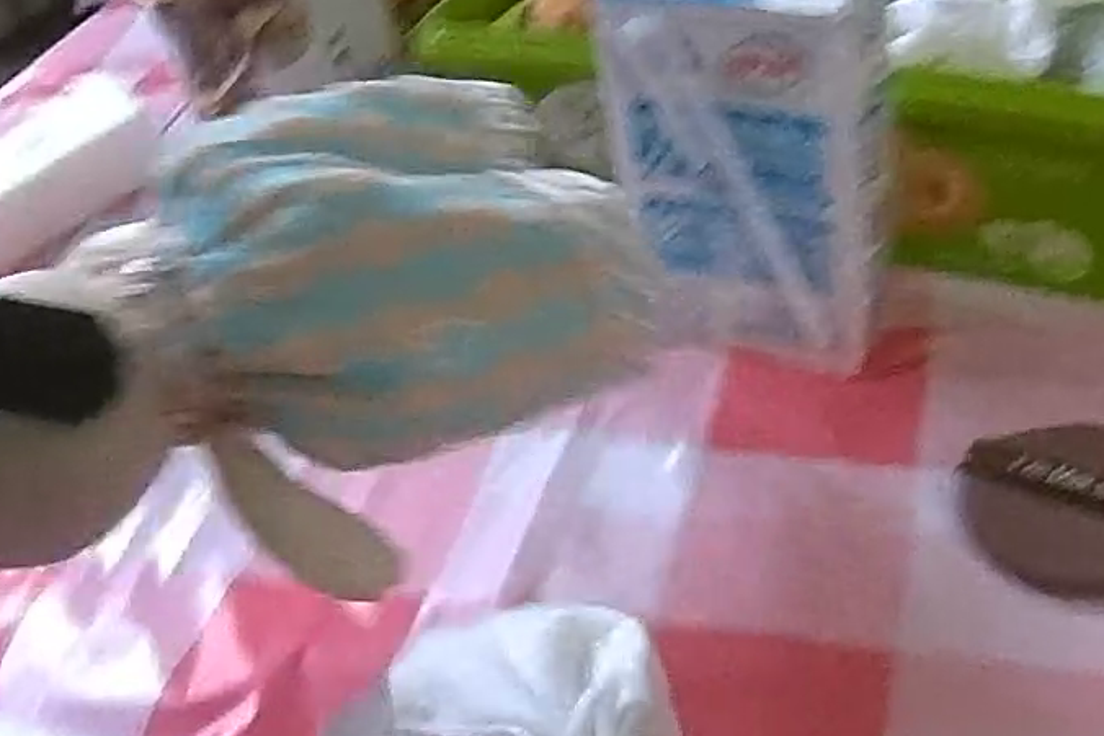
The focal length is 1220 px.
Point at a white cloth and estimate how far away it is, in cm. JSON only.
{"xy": [554, 686], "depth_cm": 13.3}
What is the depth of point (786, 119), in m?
0.27
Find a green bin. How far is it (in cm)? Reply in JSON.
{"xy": [1036, 185], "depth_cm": 30.0}
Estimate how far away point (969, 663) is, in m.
0.24
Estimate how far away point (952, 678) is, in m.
0.24
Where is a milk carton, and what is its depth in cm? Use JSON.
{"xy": [735, 53], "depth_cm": 26.1}
